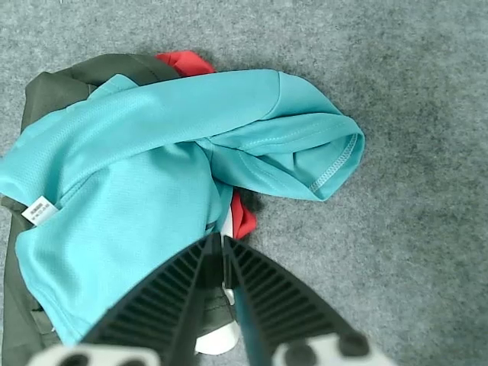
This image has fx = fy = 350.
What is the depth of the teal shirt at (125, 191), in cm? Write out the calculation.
True span ~ 20.2 cm
Opposite edges: (18, 252), (312, 85)
Apparent span = sqrt((312 - 18)**2 + (252 - 85)**2) = 338 px
Depth = focal length * true span / apparent span = 350 * 20.2 / 338 = 20.9 cm
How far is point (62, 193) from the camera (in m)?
0.19
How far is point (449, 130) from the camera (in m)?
0.25
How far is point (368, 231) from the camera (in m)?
0.26
